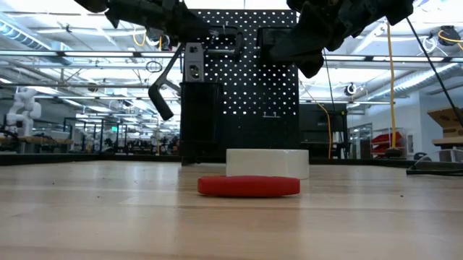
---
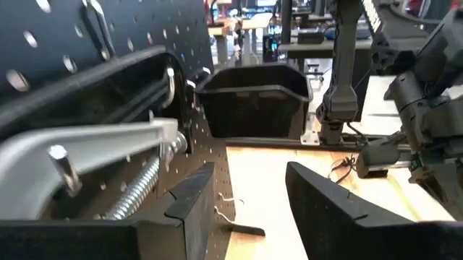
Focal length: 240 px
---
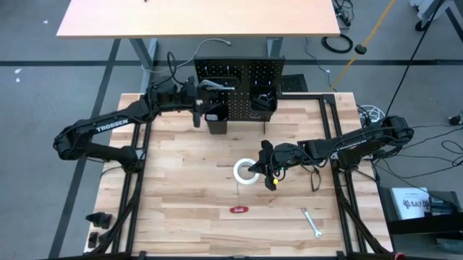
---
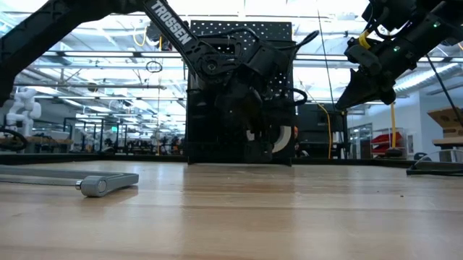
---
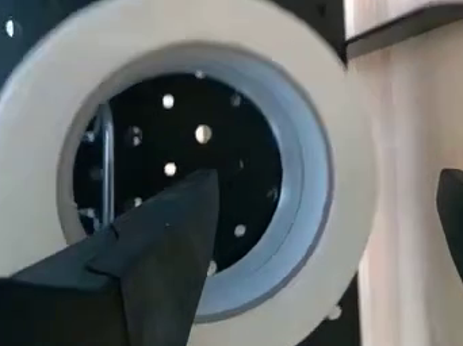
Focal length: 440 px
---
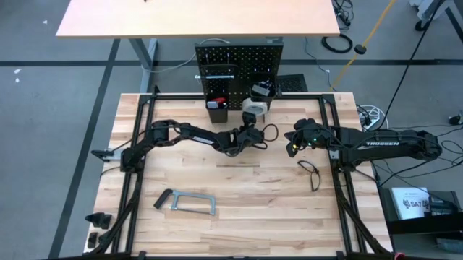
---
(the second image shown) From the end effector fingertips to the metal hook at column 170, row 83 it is 101 mm.
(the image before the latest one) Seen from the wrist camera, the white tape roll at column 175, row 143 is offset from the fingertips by 49 mm to the left.
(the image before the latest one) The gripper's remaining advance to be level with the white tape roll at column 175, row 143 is 30 mm.
